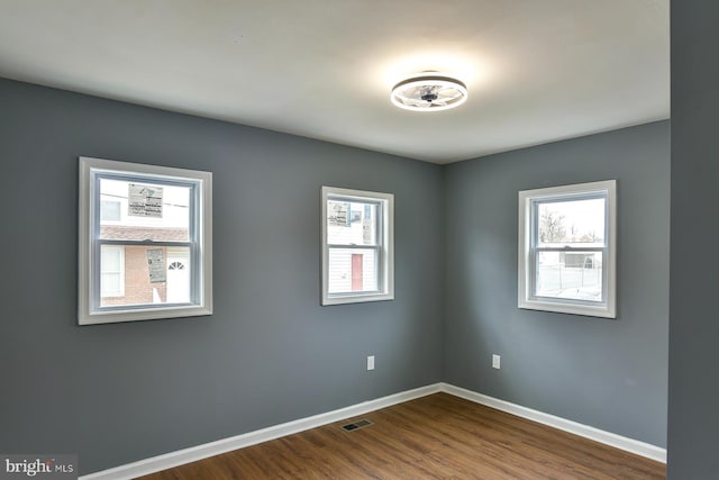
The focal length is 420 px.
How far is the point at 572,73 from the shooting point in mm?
2410

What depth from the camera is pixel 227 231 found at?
3.33 m

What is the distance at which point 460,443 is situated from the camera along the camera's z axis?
346 centimetres

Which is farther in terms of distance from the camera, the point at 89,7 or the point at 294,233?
the point at 294,233

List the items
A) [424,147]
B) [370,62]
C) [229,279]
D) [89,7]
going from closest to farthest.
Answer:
[89,7]
[370,62]
[229,279]
[424,147]

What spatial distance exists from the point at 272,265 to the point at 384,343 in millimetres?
1500

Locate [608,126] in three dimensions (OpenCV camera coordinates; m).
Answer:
(2.00, -0.91, 3.40)

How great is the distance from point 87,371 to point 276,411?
148 centimetres

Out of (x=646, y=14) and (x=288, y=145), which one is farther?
(x=288, y=145)

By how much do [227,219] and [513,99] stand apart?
2271mm

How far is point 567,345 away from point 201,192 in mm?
3349

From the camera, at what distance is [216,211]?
129 inches

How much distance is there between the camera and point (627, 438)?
3352 millimetres

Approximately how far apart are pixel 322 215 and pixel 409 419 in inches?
81.0

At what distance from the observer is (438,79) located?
2.39 metres

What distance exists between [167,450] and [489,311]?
314cm

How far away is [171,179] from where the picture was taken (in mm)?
3102

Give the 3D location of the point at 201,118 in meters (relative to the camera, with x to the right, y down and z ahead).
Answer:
(-1.20, -0.92, 3.22)

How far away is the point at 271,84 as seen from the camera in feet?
8.54

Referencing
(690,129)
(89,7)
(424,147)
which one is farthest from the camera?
(424,147)

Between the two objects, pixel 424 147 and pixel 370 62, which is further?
pixel 424 147

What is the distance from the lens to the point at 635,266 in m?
3.35

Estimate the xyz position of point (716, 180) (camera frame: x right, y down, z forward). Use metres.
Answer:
(0.64, -0.11, 0.76)
